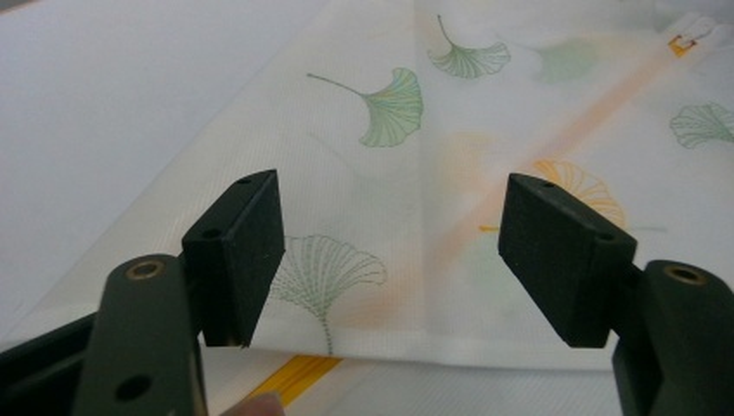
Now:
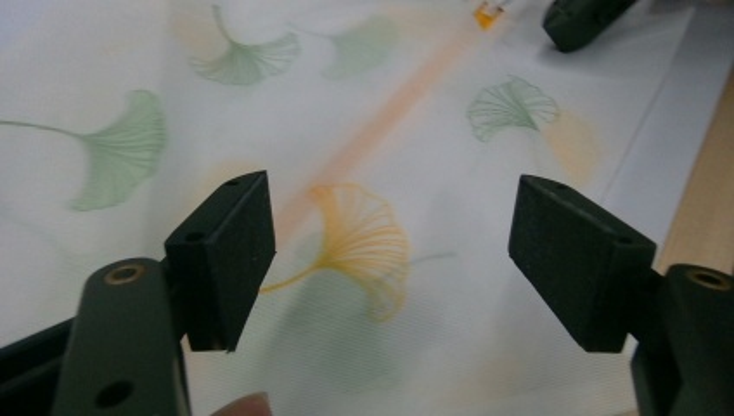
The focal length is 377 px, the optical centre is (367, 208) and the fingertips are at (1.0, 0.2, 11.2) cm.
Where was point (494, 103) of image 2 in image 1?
[696, 119]
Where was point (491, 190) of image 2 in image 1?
[698, 187]
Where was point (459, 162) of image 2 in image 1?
[666, 160]
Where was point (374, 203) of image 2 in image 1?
[591, 180]
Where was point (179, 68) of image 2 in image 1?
[423, 56]
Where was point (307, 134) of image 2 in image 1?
[525, 121]
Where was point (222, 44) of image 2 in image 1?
[446, 45]
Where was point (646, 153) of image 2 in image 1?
out of view
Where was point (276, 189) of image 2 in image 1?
[506, 157]
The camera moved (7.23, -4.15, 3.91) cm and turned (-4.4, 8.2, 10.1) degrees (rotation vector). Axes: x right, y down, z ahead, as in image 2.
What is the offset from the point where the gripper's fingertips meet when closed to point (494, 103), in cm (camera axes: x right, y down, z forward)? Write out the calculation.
Match in image 1: (696, 119)
Lens distortion: small
With the camera's turn undone = (696, 119) rotated by (4.4, -8.2, -10.1) degrees = (597, 51)
Parallax in x = 597 − 494 = 103 px
Pixels from centre = 597 − 367 = 230 px
Depth = (focal length × move right − pixels from centre × move ahead) / parallax = (377 × 7.23 − 230 × 3.91) / 103 = (2725.71 − 899.3) / 103 = 1826.41 / 103 = 17.7 cm
Right of the camera = (x − centre x) × depth / focal length = (494 − 367) × 17.7 / 377 = 6.0 cm
Down from the camera = (y − centre y) × depth / focal length = (103 − 208) × 17.7 / 377 = -4.9 cm
From the fingertips = (right, down, depth) − fingertips = (6.0, -4.9, 17.7) − (1.0, 0.2, 11.2) = (5.0, -5.1, 6.5) cm
Between the fingers? no
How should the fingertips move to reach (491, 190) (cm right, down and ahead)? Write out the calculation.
Match in image 1: (698, 187)
Lens distortion: small
With the camera's turn undone = (698, 187) rotated by (4.4, -8.2, -10.1) degrees = (606, 113)
Parallax in x = 606 − 491 = 115 px
Pixels from centre = 606 − 367 = 239 px
Depth = (focal length × move right − pixels from centre × move ahead) / parallax = (377 × 7.23 − 239 × 3.91) / 115 = (2725.71 − 934.49) / 115 = 1791.22 / 115 = 15.6 cm
Right of the camera = (x − centre x) × depth / focal length = (491 − 367) × 15.6 / 377 = 5.1 cm
Down from the camera = (y − centre y) × depth / focal length = (190 − 208) × 15.6 / 377 = -0.7 cm
From the fingertips = (right, down, depth) − fingertips = (5.1, -0.7, 15.6) − (1.0, 0.2, 11.2) = (4.1, -0.9, 4.4) cm
Between the fingers? no
